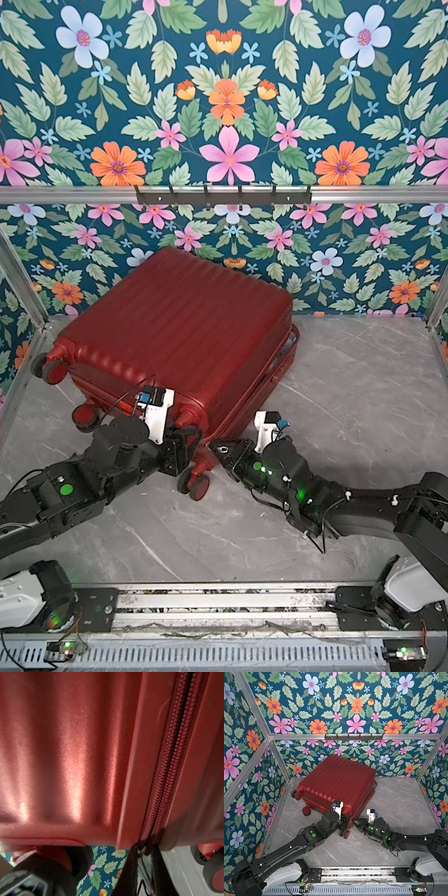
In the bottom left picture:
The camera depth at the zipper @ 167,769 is 6.6 cm.
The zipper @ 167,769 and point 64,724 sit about 5.7 cm from each other.
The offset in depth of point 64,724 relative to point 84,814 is -2.2 cm.
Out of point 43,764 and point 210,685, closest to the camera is point 210,685.
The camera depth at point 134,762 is 6.8 cm.
